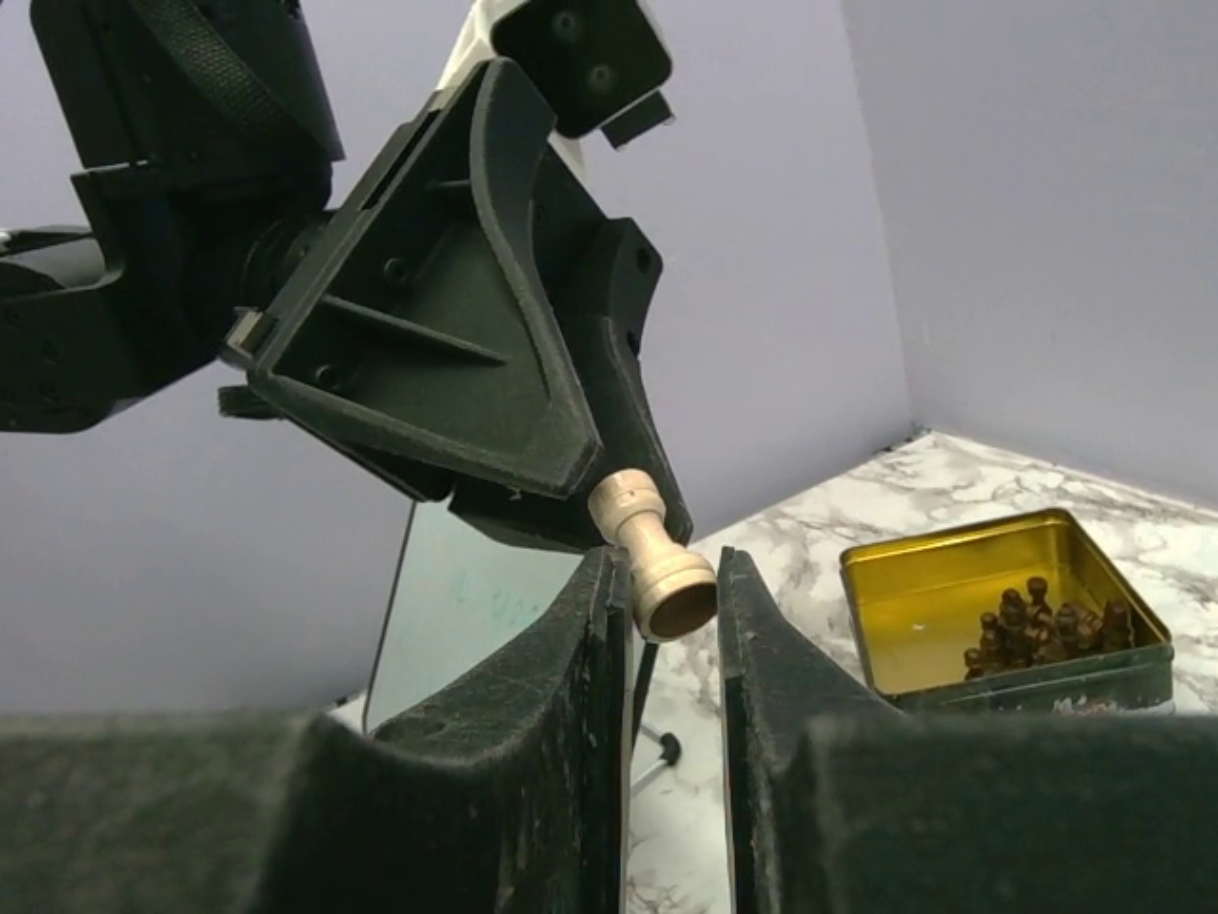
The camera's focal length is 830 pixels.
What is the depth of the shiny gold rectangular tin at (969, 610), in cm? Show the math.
Physical size: about 20.3 cm
Endpoints: (851, 610), (1150, 610)
Apparent size = 1150 - 851 = 299 px
Distance from the camera = focal length * physical size / apparent size = 830 * 20.3 / 299 = 56.4 cm
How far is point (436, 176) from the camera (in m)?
0.198
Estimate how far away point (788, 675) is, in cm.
8.7
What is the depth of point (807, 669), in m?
0.089
